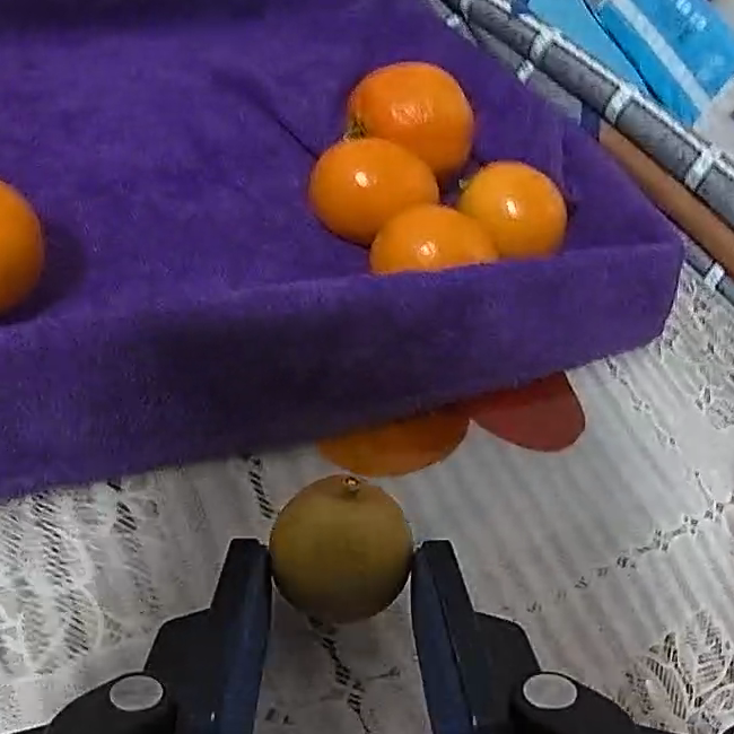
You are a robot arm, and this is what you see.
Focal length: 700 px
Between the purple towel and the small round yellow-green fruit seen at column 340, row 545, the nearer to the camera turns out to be the small round yellow-green fruit.
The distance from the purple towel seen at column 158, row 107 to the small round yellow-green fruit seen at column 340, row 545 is 18 centimetres.
